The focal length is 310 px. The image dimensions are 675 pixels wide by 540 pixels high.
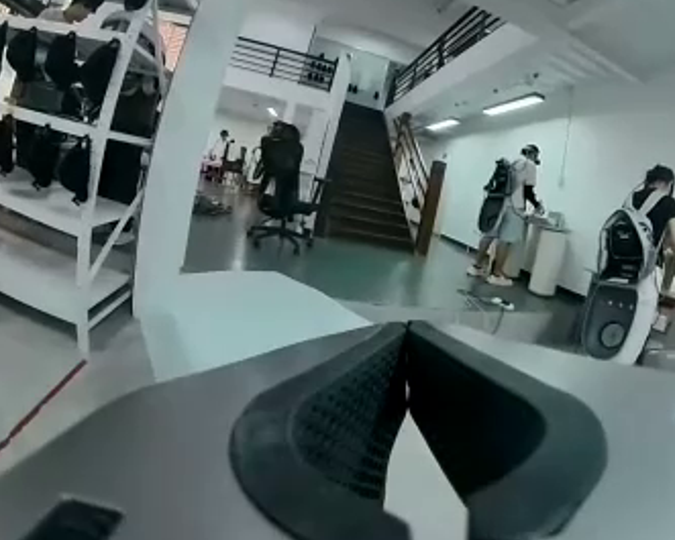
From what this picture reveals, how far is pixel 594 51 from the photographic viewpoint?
63.04 inches

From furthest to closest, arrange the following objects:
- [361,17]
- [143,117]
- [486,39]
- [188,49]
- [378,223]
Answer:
[361,17], [378,223], [486,39], [143,117], [188,49]

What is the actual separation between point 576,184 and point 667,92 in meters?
1.432

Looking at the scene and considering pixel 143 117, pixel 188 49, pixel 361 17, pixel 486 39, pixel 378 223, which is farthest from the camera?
pixel 361 17

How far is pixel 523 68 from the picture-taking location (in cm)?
247.6

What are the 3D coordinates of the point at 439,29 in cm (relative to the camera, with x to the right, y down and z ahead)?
(232.2, -578.4, 570.1)

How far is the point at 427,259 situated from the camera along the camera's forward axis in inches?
144.60

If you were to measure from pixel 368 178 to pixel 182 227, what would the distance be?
3.061m

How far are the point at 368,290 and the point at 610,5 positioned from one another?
9.263ft

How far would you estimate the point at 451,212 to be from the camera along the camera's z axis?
5424mm

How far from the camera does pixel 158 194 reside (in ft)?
5.490

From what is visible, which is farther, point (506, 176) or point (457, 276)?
point (457, 276)

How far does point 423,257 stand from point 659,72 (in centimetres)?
334.8

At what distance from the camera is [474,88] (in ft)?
11.244

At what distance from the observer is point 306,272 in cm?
256.2

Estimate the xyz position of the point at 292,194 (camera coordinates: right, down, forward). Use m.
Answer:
(-0.415, -0.659, 2.754)

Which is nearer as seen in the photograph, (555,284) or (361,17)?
(555,284)

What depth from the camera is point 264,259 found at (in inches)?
104.22

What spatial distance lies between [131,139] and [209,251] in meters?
1.209

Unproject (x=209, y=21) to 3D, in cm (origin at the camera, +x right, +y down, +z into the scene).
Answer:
(-81.1, -132.8, 137.0)

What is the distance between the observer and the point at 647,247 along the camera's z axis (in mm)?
1196

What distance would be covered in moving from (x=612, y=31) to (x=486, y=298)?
2663 mm
